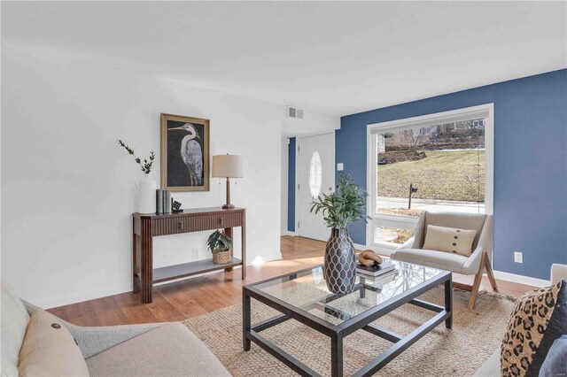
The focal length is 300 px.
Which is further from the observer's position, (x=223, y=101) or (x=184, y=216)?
(x=223, y=101)

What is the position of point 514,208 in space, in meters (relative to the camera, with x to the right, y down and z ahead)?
(2.59, 0.22, 3.41)

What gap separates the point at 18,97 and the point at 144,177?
119 centimetres

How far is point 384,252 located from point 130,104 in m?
3.95

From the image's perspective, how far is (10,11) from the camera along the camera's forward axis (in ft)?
6.56

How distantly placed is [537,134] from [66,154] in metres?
4.72

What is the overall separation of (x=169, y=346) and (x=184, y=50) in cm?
229

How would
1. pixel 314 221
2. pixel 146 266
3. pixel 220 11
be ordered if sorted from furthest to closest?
pixel 314 221 → pixel 146 266 → pixel 220 11

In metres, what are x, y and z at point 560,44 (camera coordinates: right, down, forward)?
(2.29, -1.19, 2.51)

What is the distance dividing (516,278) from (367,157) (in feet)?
8.04

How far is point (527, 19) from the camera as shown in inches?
82.7

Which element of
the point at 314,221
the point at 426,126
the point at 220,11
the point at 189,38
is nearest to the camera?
the point at 220,11

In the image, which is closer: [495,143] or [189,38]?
[189,38]

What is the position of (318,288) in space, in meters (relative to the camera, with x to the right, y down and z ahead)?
(0.24, 0.67, 2.05)

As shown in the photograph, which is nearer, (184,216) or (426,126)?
(184,216)

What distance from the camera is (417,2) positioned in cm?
189

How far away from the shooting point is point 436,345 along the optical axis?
2.10 metres

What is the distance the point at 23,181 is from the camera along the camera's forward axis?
102 inches

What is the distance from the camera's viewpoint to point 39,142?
2643 mm

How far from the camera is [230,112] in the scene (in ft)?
12.6

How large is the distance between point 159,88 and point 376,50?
2253 mm

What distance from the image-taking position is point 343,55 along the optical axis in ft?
8.77

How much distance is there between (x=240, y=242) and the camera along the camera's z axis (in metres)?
3.98
